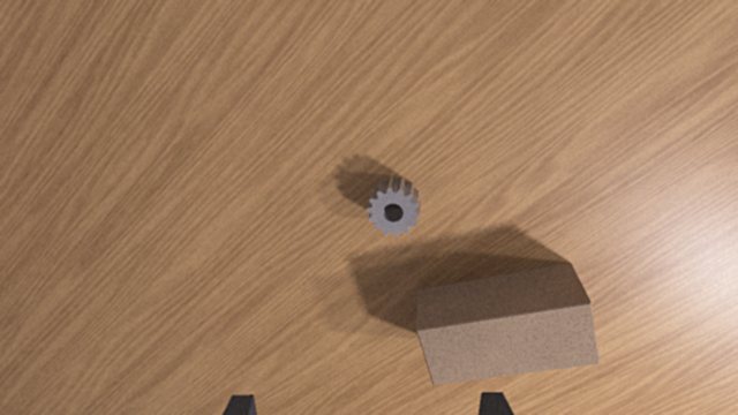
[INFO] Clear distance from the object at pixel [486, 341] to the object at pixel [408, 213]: 0.052 metres
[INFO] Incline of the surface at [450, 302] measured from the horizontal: 90°
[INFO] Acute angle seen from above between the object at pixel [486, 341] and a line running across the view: 16°
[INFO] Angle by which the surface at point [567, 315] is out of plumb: 90°
